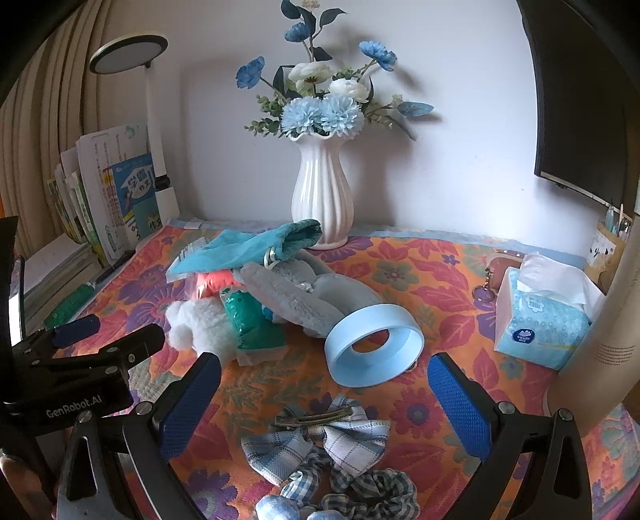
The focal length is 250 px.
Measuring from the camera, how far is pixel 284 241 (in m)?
0.17

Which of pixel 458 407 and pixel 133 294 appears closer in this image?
pixel 458 407

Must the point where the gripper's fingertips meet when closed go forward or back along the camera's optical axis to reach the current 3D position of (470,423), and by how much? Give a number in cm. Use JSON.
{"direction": "back", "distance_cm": 6.6}

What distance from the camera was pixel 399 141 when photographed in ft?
1.18

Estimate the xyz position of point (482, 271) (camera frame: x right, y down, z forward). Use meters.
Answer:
(0.224, -0.018, 0.293)

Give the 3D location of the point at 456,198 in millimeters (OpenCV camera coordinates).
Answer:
(249, -158, 389)

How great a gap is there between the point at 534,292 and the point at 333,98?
304 millimetres

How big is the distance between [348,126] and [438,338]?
258 millimetres

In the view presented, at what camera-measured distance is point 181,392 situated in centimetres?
7.1

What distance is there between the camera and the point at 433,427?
0.451 ft

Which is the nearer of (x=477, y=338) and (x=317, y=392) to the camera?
(x=317, y=392)

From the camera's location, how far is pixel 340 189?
1.042 ft

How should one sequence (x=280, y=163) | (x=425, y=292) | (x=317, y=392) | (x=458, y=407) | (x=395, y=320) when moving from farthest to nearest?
(x=280, y=163), (x=425, y=292), (x=317, y=392), (x=395, y=320), (x=458, y=407)

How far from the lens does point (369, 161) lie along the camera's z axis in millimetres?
391

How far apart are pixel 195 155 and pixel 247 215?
191mm

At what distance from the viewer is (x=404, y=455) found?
0.12m

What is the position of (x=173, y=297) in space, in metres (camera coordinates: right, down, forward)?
(-0.194, 0.017, 0.277)

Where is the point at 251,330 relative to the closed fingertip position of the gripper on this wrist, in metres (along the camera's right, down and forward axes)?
(-0.052, -0.003, 0.041)

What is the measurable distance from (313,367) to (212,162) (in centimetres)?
46.9

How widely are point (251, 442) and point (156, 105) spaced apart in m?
0.60

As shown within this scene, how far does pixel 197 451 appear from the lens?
12.6 cm

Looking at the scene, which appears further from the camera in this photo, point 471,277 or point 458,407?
point 471,277

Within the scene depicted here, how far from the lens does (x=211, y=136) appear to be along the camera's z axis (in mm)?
409

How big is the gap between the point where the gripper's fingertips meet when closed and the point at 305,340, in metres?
0.09

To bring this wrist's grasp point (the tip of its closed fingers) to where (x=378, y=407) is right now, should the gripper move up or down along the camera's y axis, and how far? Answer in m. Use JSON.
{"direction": "down", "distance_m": 0.052}

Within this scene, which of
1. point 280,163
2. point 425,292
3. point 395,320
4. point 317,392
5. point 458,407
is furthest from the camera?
point 280,163

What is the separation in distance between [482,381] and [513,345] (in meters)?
0.05
